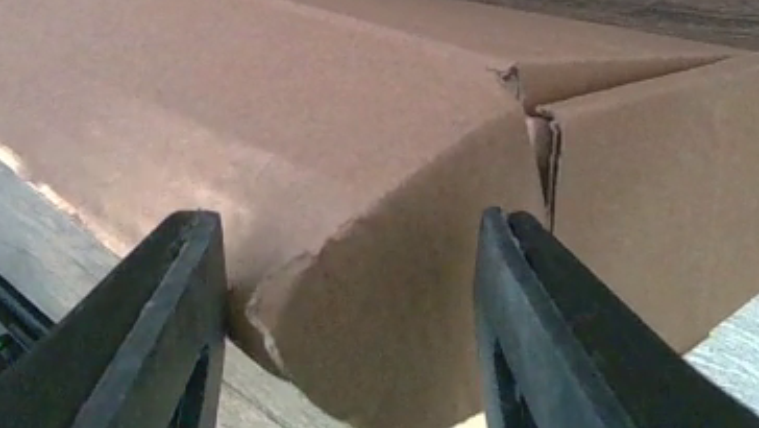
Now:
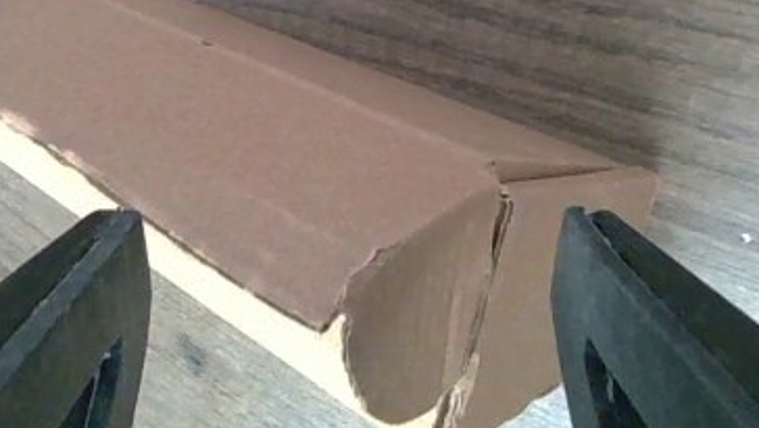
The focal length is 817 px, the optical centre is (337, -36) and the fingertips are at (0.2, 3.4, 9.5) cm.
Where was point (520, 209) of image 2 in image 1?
[573, 135]
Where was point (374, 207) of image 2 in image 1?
[340, 169]
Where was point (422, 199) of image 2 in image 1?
[406, 146]
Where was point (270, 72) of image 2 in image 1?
[267, 3]
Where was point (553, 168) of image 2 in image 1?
[625, 67]
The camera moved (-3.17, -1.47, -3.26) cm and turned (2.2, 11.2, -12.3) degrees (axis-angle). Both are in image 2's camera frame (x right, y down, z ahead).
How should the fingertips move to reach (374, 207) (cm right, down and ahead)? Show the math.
In image 1: (340, 169)
Lens distortion: small
With the camera's turn undone = (340, 169) rotated by (-2.2, -11.2, 12.3) degrees = (129, 186)
Disparity in x = 129 - 374 = -245 px
Pixels from centre = 129 - 337 = -208 px
Depth = (focal length · move right - pixels from centre · move ahead) / disparity = (817 · (-3.17) - (-208) · (-3.26)) / (-245) = (-2589.89 - 678.08) / (-245) = -3267.97 / (-245) = 13.3 cm
Right of the camera = (x - centre x) · depth / focal length = (374 - 337) · 13.3 / 817 = 0.6 cm
Down from the camera = (y - centre y) · depth / focal length = (207 - (-36)) · 13.3 / 817 = 4.0 cm
From the fingertips = (right, down, depth) - fingertips = (0.6, 4.0, 13.3) - (0.2, 3.4, 9.5) = (0.4, 0.6, 3.8) cm
If I closed now, would that point be between the fingertips? no
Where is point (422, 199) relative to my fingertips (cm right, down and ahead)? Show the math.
In image 1: (406, 146)
Lens distortion: small
With the camera's turn undone = (406, 146) rotated by (-2.2, -11.2, 12.3) degrees = (202, 174)
Disparity in x = 202 - 422 = -220 px
Pixels from centre = 202 - 337 = -135 px
Depth = (focal length · move right - pixels from centre · move ahead) / disparity = (817 · (-3.17) - (-135) · (-3.26)) / (-220) = (-2589.89 - 440.1) / (-220) = -3029.99 / (-220) = 13.8 cm
Right of the camera = (x - centre x) · depth / focal length = (422 - 337) · 13.8 / 817 = 1.4 cm
Down from the camera = (y - centre y) · depth / focal length = (199 - (-36)) · 13.8 / 817 = 4.0 cm
From the fingertips = (right, down, depth) - fingertips = (1.4, 4.0, 13.8) - (0.2, 3.4, 9.5) = (1.2, 0.6, 4.3) cm
If I closed now, would that point be between the fingertips? no
